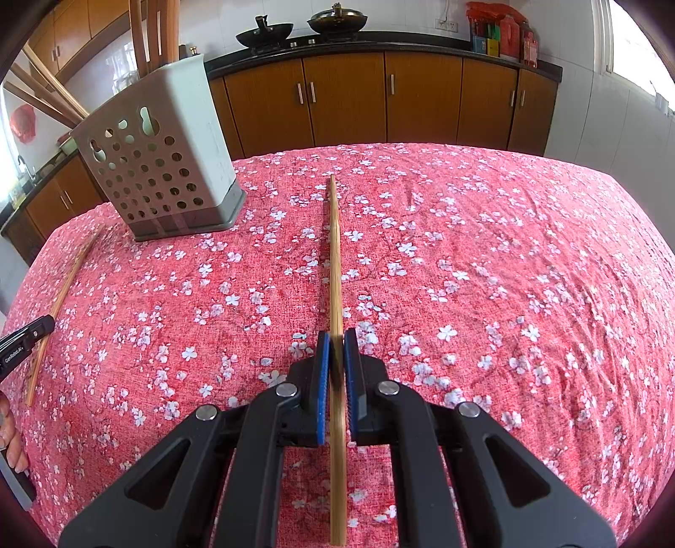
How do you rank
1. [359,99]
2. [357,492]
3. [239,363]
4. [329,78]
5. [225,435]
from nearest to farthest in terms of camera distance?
[225,435], [357,492], [239,363], [329,78], [359,99]

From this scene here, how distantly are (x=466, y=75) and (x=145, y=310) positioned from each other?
1.545 meters

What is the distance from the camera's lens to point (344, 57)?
894mm

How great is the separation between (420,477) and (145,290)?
0.217 m

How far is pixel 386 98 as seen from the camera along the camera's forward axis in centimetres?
106.7

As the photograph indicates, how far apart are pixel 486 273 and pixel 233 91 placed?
4.379 ft

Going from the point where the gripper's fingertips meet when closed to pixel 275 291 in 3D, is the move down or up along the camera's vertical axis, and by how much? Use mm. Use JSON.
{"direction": "up", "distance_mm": 25}

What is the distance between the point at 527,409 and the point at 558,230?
176 mm

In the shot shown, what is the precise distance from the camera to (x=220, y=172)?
0.189 m

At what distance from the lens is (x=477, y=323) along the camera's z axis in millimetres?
131

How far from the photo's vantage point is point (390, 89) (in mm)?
1029

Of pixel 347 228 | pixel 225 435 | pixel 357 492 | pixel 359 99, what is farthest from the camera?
pixel 359 99

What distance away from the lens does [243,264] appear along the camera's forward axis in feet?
0.582

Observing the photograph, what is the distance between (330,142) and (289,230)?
4.068ft

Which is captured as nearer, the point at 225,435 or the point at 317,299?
the point at 225,435

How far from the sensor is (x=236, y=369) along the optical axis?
12.6cm

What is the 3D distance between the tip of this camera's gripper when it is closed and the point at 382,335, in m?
0.024

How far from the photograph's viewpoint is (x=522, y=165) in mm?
260

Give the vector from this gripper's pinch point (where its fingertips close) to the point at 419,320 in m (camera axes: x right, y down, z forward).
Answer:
(0.044, -0.011, 0.008)

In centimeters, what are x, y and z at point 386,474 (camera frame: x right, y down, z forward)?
(2.1, 8.7, 8.8)

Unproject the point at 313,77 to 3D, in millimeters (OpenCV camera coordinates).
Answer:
(-110, -922, 964)

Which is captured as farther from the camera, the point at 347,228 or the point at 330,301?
the point at 347,228

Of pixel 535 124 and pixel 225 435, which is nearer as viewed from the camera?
pixel 225 435

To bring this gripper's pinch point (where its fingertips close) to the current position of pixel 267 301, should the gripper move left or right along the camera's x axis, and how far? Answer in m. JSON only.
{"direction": "left", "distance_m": 0.044}

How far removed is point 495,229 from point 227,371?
21.4cm

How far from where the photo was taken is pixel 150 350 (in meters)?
0.135

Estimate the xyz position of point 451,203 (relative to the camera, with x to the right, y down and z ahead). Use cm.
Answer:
(9.9, -6.1, 20.4)
